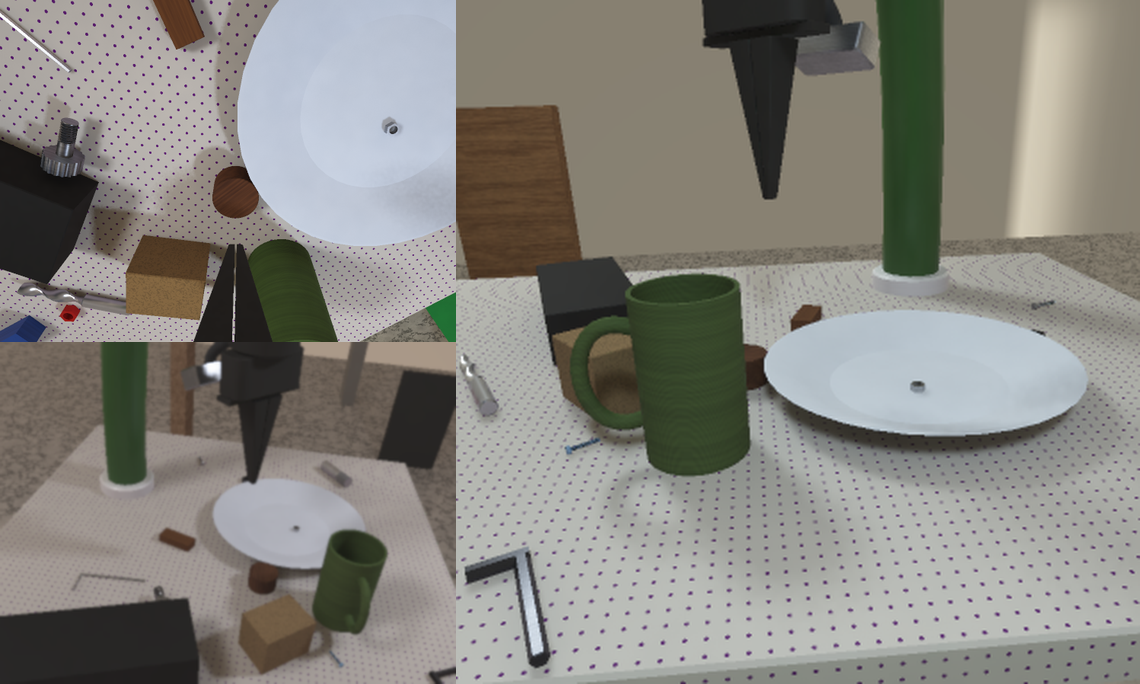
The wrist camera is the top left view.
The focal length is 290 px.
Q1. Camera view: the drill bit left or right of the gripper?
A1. left

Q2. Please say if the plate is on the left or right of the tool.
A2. right

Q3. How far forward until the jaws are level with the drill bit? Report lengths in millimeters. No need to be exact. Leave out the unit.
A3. 129

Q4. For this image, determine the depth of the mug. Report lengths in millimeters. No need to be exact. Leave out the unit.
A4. 220

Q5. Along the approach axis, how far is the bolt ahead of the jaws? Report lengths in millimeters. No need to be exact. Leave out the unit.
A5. 116

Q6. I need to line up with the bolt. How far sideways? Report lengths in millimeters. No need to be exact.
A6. left: 132

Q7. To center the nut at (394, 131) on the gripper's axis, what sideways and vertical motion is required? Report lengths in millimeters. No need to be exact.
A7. right: 125; up: 12

